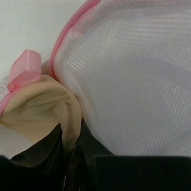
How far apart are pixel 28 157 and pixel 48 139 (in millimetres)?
27

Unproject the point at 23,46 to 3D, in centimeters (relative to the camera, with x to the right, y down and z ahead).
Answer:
(-9.1, -6.1, 23.4)

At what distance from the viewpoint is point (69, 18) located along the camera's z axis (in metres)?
0.258

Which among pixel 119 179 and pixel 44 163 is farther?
pixel 44 163

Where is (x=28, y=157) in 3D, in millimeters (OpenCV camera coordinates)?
(-27, 25, 73)

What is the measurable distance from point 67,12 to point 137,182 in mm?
262

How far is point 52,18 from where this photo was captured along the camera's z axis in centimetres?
24.9

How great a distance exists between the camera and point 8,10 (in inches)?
9.02

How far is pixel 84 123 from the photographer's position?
0.436 ft

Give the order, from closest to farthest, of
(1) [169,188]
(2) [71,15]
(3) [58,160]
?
1. (1) [169,188]
2. (3) [58,160]
3. (2) [71,15]

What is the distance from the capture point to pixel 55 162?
83 millimetres

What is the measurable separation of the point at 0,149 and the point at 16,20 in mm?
160

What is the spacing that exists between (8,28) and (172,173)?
24.9 centimetres

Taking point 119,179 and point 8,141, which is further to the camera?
point 8,141

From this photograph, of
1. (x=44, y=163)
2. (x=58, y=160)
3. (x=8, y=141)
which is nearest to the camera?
(x=44, y=163)

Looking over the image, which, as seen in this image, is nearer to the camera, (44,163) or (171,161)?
(171,161)

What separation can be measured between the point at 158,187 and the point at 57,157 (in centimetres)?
6.5

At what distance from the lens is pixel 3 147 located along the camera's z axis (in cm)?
21.7

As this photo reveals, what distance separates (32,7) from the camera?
0.239 metres

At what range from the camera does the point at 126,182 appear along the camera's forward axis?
31 mm

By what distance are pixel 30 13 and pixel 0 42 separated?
0.053 meters

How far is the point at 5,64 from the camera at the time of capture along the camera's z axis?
0.739 feet

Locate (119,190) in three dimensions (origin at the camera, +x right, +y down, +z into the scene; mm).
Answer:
(4, 15, 30)
